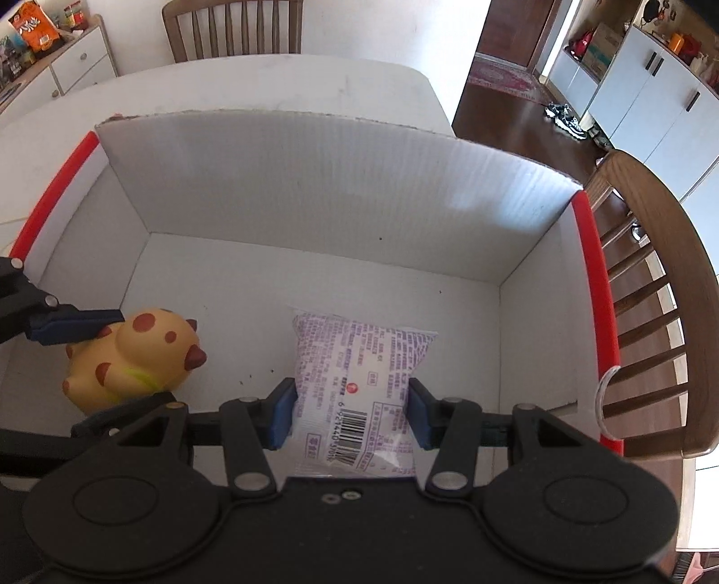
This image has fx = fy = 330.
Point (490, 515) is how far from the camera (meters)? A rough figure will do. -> Maybe 0.05 m.
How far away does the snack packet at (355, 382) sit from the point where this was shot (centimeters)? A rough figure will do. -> Roughly 13 cm from the viewpoint.
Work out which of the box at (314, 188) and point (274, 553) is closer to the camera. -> It looks like point (274, 553) is nearer.
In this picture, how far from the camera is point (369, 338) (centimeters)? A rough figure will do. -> 14 cm.
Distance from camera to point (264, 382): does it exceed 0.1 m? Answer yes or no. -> yes
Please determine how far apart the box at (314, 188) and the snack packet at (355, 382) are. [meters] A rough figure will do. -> About 0.11 m.
